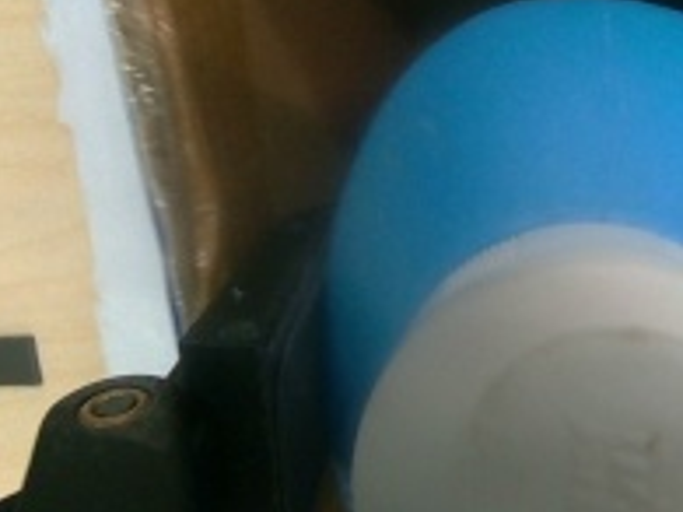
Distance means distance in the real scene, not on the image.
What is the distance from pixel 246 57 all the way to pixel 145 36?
2.4 centimetres

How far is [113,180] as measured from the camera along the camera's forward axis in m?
0.289

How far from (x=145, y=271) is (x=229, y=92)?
19.8 centimetres

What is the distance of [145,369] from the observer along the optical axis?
1.000 feet

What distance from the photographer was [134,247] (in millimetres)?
293

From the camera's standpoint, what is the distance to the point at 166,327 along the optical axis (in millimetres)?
297

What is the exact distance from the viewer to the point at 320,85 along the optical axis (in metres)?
0.143

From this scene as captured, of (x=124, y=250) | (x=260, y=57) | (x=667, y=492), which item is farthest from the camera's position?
(x=124, y=250)

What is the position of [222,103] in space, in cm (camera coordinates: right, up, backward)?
(-1.5, 2.0, -10.4)

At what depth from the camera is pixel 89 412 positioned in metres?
0.074

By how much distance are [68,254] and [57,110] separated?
0.055 meters

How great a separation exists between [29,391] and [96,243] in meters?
0.081

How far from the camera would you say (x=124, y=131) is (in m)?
0.283

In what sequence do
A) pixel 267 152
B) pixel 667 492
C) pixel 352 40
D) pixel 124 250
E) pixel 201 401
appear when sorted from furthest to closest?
1. pixel 124 250
2. pixel 352 40
3. pixel 267 152
4. pixel 201 401
5. pixel 667 492

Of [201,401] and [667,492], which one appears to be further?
[201,401]

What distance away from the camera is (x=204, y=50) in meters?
0.101

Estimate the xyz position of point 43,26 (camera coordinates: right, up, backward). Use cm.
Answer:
(-10.5, 8.3, -29.0)

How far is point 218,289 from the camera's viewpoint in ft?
0.276

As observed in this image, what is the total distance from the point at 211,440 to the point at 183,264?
2.4cm

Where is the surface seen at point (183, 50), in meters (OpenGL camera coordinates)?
(-0.019, 0.025, -0.095)

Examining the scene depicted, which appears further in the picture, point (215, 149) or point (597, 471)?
point (215, 149)
